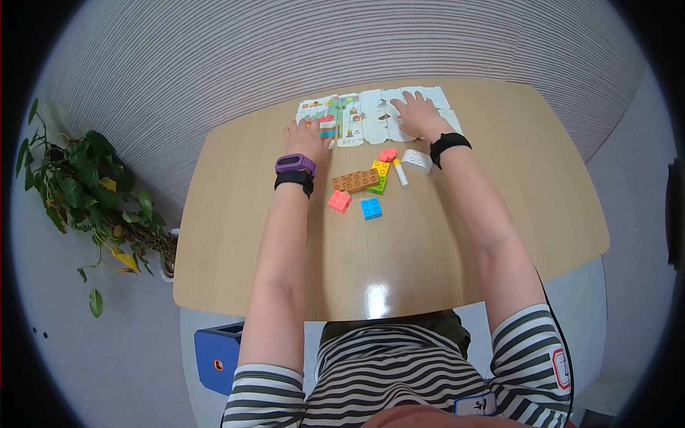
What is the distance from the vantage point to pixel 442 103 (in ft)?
1.543

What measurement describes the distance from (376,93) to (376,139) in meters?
0.169

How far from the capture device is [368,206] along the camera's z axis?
0.389 metres

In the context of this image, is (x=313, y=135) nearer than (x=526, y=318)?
No

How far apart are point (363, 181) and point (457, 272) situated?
0.773ft

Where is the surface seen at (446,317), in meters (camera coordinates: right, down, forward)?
(0.214, 0.217, 0.397)

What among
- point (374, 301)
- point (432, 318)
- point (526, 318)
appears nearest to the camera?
point (526, 318)

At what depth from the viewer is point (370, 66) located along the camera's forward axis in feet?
1.644

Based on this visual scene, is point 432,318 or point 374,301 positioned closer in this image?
point 374,301

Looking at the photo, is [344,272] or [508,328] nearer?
[508,328]

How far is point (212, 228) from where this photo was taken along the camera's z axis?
46.7 cm

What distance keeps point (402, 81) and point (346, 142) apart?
283 mm

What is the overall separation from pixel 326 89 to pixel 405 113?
31.5cm

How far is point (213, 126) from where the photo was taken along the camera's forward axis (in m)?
0.638

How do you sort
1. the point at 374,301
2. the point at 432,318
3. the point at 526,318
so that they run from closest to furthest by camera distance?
the point at 526,318 < the point at 374,301 < the point at 432,318

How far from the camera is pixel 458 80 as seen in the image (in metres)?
0.495

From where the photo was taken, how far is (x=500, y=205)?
0.706 feet

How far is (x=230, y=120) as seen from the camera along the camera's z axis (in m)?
0.627

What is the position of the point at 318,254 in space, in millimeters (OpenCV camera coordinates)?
(-51, 71, 396)

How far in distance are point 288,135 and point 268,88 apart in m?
0.278

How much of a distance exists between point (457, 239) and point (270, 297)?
12.49 inches

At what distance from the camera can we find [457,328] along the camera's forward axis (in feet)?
1.223

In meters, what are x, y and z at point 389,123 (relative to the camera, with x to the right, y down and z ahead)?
(0.100, -0.213, 0.476)
